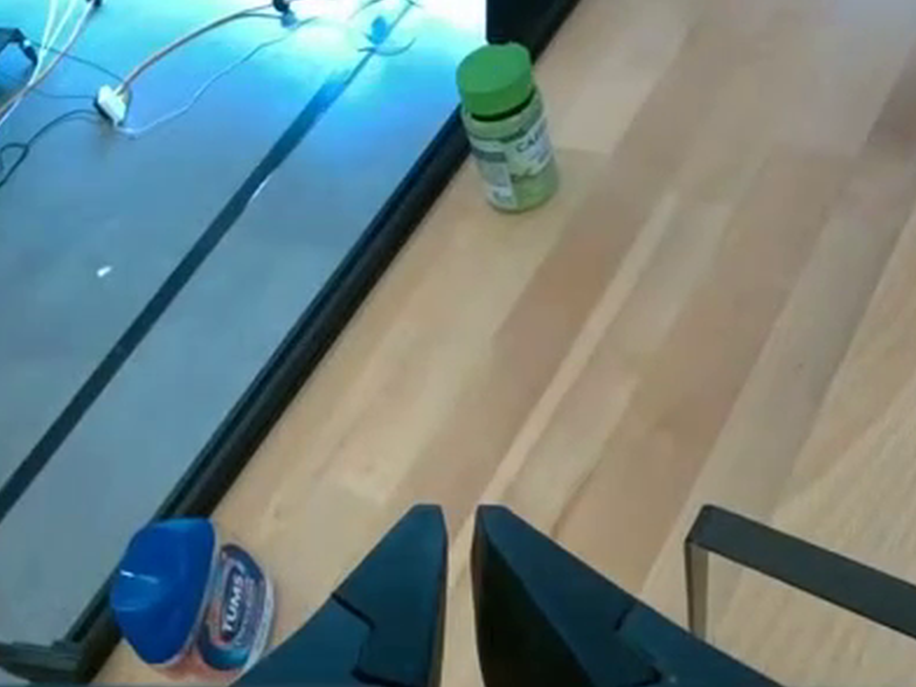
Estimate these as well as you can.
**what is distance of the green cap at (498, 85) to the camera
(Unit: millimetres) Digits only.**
431

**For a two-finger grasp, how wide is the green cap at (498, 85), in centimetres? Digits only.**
4.1

